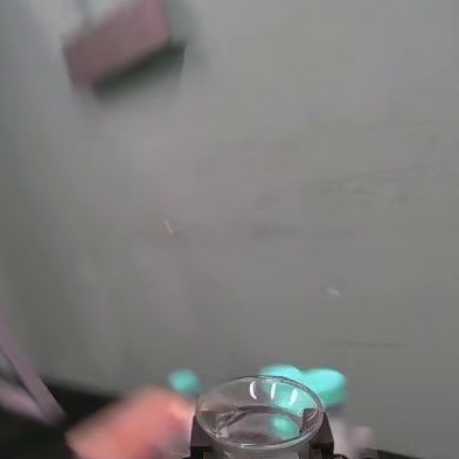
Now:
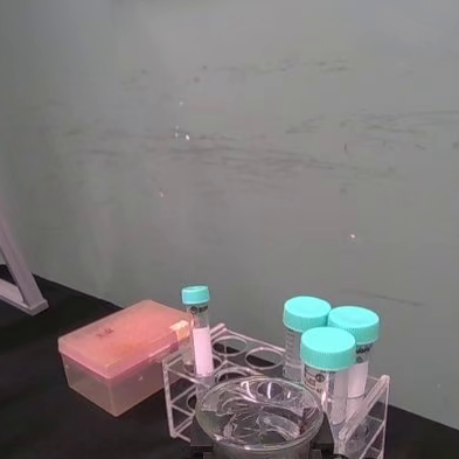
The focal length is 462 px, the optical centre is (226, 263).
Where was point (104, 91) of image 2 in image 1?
[88, 196]
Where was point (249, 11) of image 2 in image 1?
[203, 110]
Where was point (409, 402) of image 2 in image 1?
[422, 443]
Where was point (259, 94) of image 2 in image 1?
[225, 178]
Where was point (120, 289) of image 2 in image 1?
[129, 376]
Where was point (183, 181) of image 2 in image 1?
[172, 265]
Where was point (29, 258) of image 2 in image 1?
[36, 361]
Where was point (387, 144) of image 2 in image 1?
[345, 205]
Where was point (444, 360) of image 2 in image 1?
[444, 396]
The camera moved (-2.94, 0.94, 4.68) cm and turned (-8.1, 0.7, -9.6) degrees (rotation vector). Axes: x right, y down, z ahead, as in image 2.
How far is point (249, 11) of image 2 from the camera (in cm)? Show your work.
In image 1: (203, 110)
Lens distortion: small
Without the rotation = (203, 110) rotated by (8.1, -0.7, 9.6) degrees = (229, 31)
Shift in x = 229 - 249 = -20 px
Pixels from centre = 229 - 226 = 3 px
Depth = (focal length × move right - pixels from centre × move ahead) / shift = (462 × (-2.94) - 3 × 4.68) / (-20) = (-1358.28 - 14.04) / (-20) = -1372.32 / (-20) = 68.6 cm
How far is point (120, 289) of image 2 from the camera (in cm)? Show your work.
In image 1: (129, 376)
Lens distortion: small
Without the rotation = (129, 376) rotated by (8.1, -0.7, 9.6) degrees = (113, 291)
Shift in x = 113 - 120 = -7 px, too small to triangulate
Depth ≈ 111.6 cm
